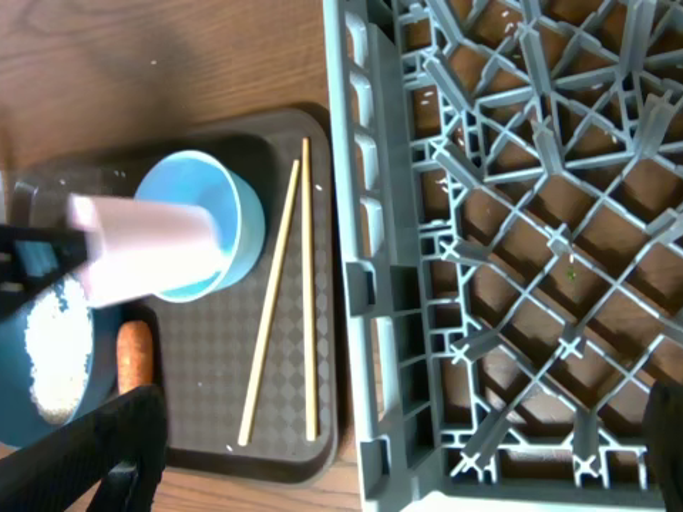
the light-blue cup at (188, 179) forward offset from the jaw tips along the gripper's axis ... 30.3 cm.
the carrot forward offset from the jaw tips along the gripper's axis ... 26.8 cm.
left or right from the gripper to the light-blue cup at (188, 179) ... Left.
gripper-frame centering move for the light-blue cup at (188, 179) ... Left: 18.7 cm, then down: 3.2 cm.
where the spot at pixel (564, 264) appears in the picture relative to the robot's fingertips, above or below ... Above.
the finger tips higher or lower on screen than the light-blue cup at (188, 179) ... Lower.
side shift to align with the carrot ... Left: 24.7 cm.
